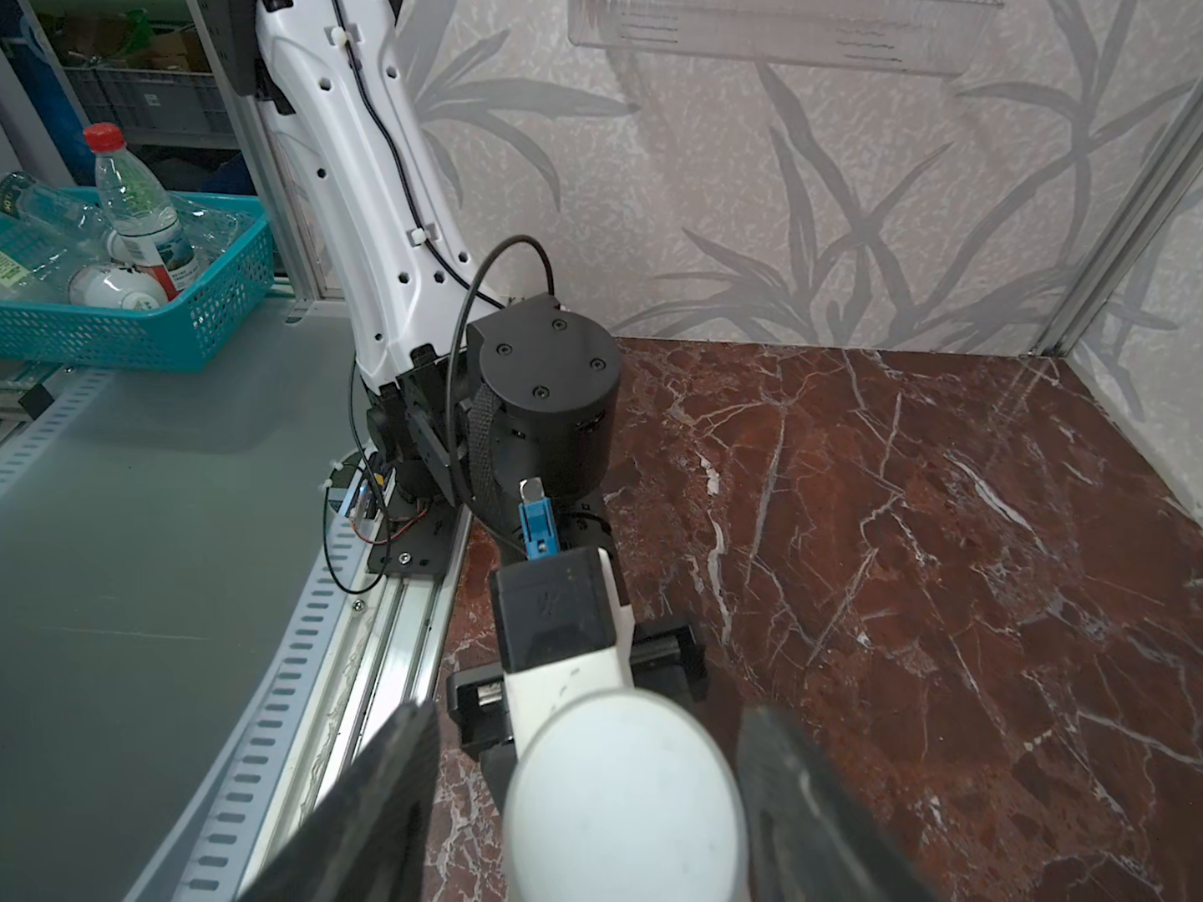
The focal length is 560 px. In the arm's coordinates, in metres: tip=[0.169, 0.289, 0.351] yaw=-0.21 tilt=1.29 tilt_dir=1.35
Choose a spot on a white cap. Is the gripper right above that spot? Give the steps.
White cap: at (622, 792)
Spot straight below the gripper: (587, 727)
Offset right in the picture ≈ 0.006 m
Offset up in the picture ≈ -0.009 m
Picture right, in the arm's axes = (cos(yaw), sin(yaw)) = (cos(-0.21), sin(-0.21)) = (0.978, -0.208)
Picture up, in the arm's axes = (-sin(yaw), cos(yaw)) = (0.208, 0.978)
Move = offset right * picture right + offset up * picture up = 0.006 * (0.978, -0.208) + (-0.009) * (0.208, 0.978) = (0.004, -0.010) m
Goal = tip + move = (0.169, 0.289) + (0.004, -0.010) = (0.173, 0.279) m
Length of the move = sqrt(0.004^2 + (-0.010)^2) = 0.011 m
Lined up (within 0.02 m)? 0.011 < 0.02, so yes
